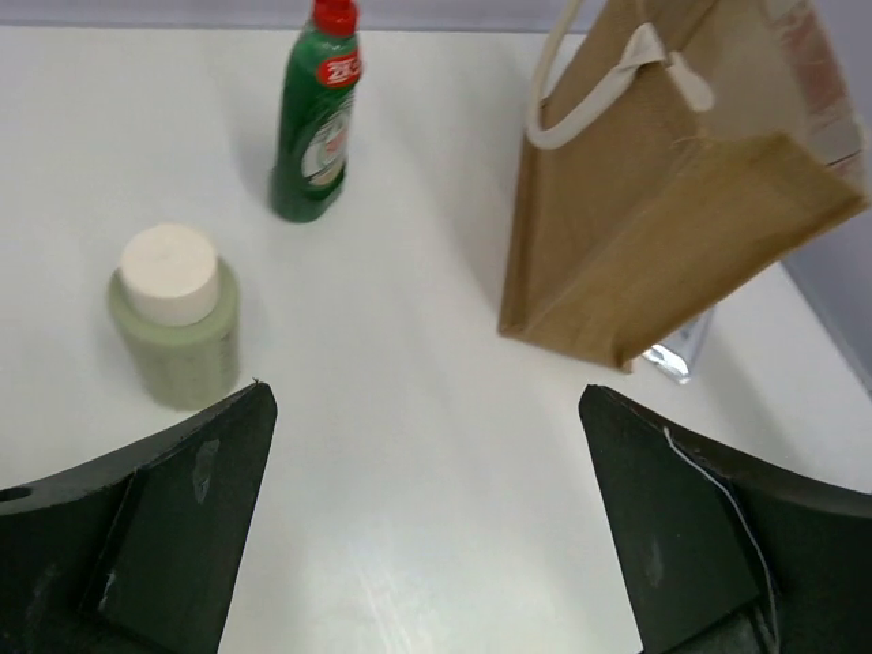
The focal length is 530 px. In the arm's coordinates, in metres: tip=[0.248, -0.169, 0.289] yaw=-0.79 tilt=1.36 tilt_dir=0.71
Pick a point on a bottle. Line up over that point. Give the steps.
Bottle: pixel (322, 75)
Spot straight below the gripper: (312, 528)
Gap right in the image ≈ -0.044 m
Gap up in the image ≈ 0.271 m
Image right, in the arm's axes = (cos(yaw), sin(yaw)) = (cos(-0.79), sin(-0.79)) = (0.704, -0.710)
Image up, in the arm's axes = (-sin(yaw), cos(yaw)) = (0.710, 0.704)
Move = gap right × image right + gap up × image up = -0.044 × (0.704, -0.710) + 0.271 × (0.710, 0.704) = (0.161, 0.222) m
Goal = tip + move = (0.248, -0.169) + (0.161, 0.222) = (0.409, 0.053) m
Distance to move = √(0.161² + 0.222²) = 0.274 m
Lined up already (within 0.02 m)? 0.274 ≥ 0.02, so no
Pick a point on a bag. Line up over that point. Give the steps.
Bag: pixel (688, 162)
Spot straight below the gripper: (312, 528)
Gap right in the image ≈ 0.167 m
Gap up in the image ≈ 0.181 m
Image right, in the arm's axes = (cos(yaw), sin(yaw)) = (cos(-0.79), sin(-0.79)) = (0.704, -0.710)
Image up, in the arm's axes = (-sin(yaw), cos(yaw)) = (0.710, 0.704)
Move = gap right × image right + gap up × image up = 0.167 × (0.704, -0.710) + 0.181 × (0.710, 0.704) = (0.246, 0.009) m
Goal = tip + move = (0.248, -0.169) + (0.246, 0.009) = (0.494, -0.160) m
Distance to move = √(0.246² + 0.009²) = 0.246 m
Lined up already (within 0.02 m)? 0.246 ≥ 0.02, so no
